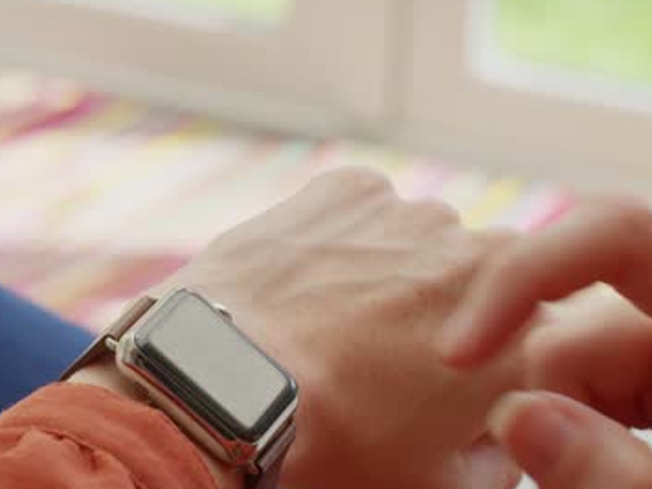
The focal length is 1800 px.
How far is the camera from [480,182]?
7.91 feet

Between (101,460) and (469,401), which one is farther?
(469,401)

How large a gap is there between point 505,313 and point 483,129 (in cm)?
182

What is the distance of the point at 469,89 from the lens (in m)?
2.49

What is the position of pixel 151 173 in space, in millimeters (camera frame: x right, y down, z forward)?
(-236, -96, 2428)

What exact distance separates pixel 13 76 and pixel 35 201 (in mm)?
506

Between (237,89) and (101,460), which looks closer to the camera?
(101,460)

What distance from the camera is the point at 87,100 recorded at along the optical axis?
269 cm

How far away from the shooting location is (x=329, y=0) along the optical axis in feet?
8.33

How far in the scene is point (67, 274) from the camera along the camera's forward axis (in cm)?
211

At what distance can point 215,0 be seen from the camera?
281 cm

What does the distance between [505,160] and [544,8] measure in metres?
0.43

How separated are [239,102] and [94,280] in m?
0.63

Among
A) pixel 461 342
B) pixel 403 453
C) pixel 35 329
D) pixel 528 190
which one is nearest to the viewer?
pixel 461 342

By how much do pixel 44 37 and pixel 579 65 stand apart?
0.84 meters

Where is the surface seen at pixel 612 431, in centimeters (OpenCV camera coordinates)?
(10, 7, 65)

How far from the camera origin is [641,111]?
7.78 feet

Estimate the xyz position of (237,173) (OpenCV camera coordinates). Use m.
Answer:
(-0.12, -0.10, 2.44)

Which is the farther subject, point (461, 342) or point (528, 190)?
point (528, 190)

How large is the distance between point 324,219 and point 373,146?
61.9 inches

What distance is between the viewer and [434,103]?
2.52 metres

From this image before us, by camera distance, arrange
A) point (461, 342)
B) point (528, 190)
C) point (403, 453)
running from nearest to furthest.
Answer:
point (461, 342) → point (403, 453) → point (528, 190)

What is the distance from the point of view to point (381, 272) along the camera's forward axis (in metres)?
0.95
